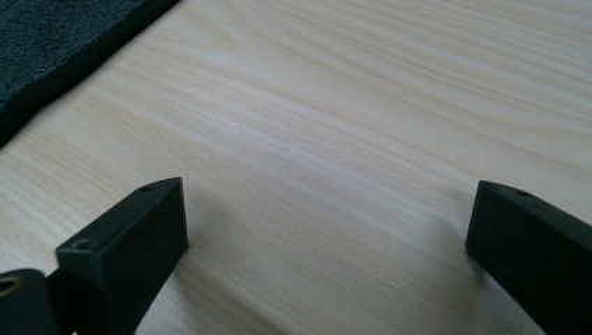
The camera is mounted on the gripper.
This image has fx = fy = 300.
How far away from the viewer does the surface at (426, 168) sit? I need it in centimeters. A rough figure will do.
11
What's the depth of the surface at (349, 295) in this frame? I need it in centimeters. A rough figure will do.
9
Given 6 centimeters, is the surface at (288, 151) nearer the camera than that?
no
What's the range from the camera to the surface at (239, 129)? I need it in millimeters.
120
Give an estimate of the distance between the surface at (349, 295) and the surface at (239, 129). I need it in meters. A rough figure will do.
0.07
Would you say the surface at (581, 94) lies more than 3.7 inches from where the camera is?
yes
